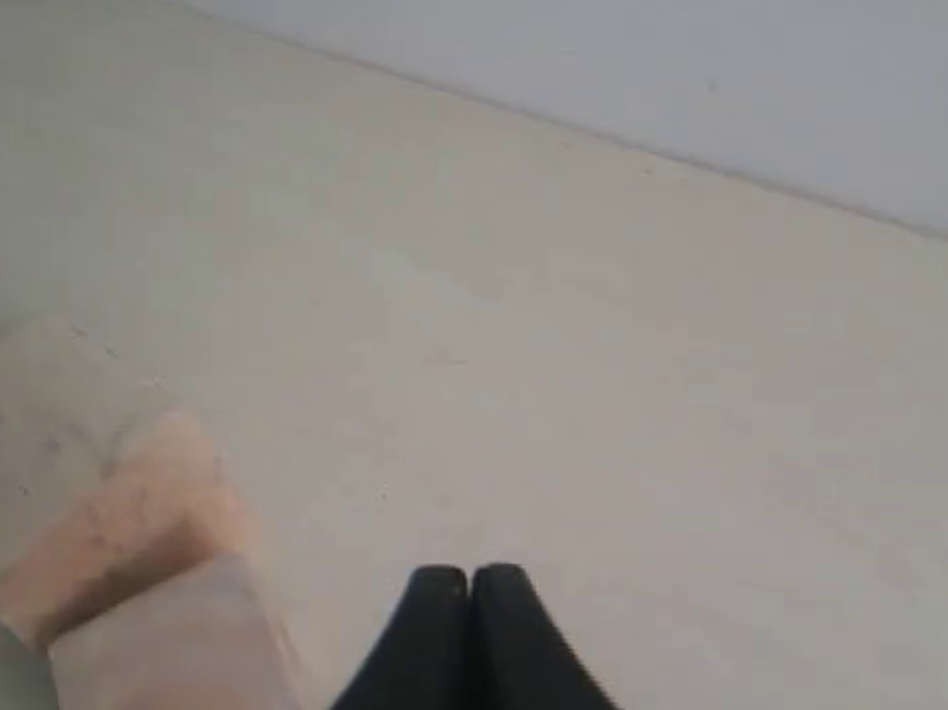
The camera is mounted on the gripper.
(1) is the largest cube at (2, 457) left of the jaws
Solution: Yes
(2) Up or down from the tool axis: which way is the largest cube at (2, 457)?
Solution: Down
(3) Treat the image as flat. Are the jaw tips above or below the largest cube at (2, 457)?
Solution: Below
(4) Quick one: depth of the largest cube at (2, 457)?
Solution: About 303mm
